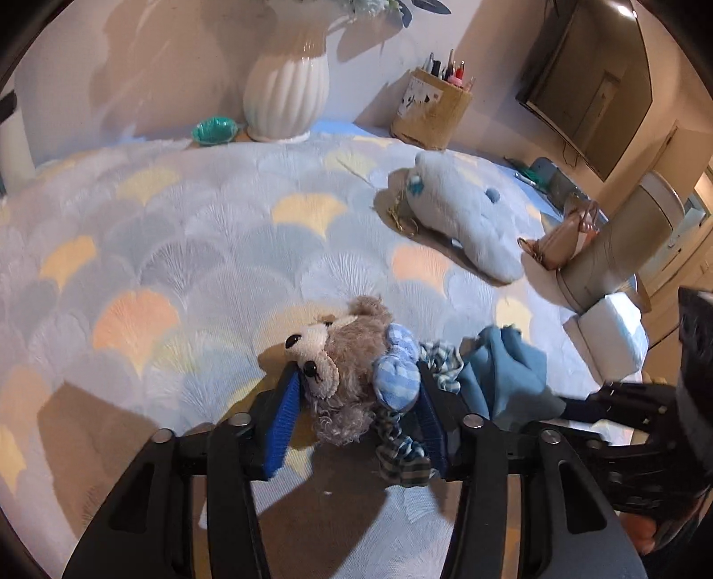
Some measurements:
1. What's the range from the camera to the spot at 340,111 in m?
0.337 m
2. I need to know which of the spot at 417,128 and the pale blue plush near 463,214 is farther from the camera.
the spot at 417,128
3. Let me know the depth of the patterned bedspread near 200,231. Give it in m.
0.156 m
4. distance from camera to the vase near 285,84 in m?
0.193 m
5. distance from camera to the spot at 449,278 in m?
0.200 m
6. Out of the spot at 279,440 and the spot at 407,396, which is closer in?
the spot at 279,440
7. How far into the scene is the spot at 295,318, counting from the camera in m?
0.144 m
